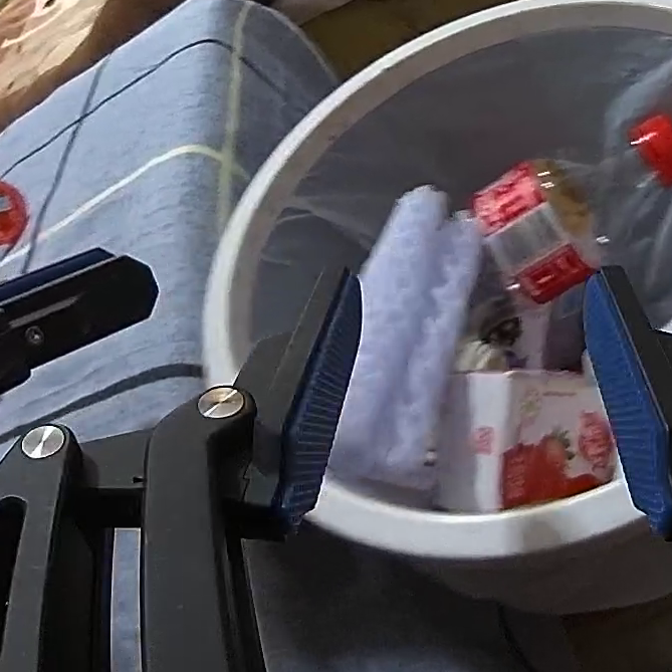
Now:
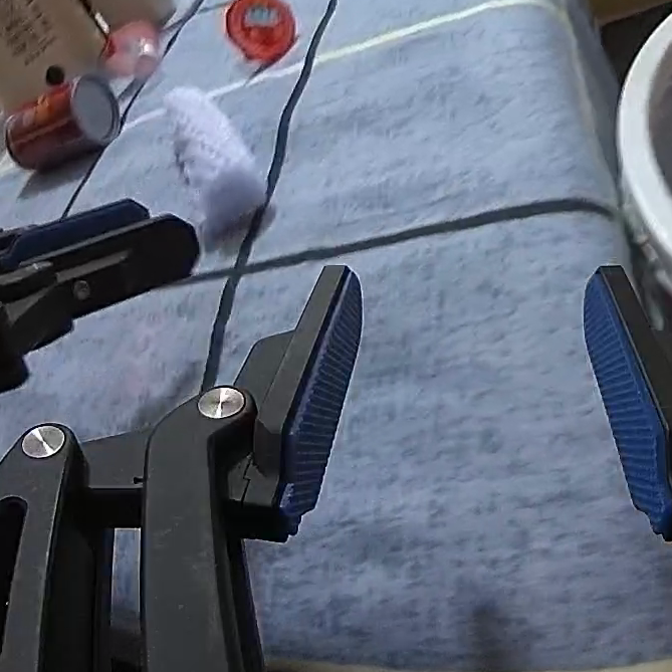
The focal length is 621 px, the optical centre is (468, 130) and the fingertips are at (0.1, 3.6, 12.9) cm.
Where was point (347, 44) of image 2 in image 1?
[59, 219]
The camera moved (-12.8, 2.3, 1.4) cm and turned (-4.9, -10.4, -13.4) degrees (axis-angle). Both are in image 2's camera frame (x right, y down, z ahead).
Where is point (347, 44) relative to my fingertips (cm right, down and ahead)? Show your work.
Match in image 1: (59, 219)
Lens distortion: too large to triangulate
Depth by eye ~ 36.0 cm
Right of the camera ~ -7.2 cm
Down from the camera ~ -5.1 cm
From the fingertips = (right, down, depth) - fingertips = (-7.2, -5.1, 36.0) - (0.1, 3.6, 12.9) = (-7.3, -8.7, 23.1) cm
Would the fingertips close on that exact spot? no
